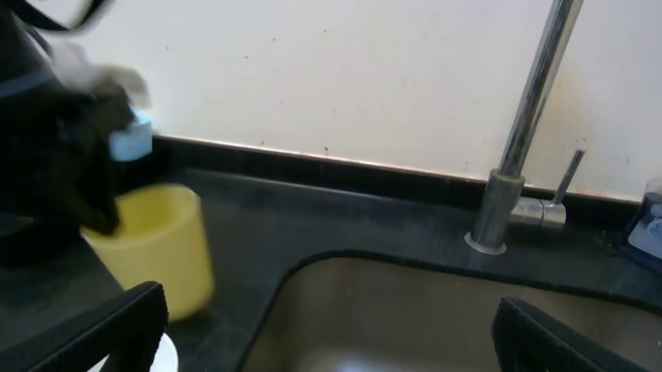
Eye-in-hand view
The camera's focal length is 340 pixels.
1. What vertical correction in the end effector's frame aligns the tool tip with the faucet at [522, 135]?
down 44 mm
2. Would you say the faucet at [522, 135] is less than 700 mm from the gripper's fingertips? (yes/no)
yes
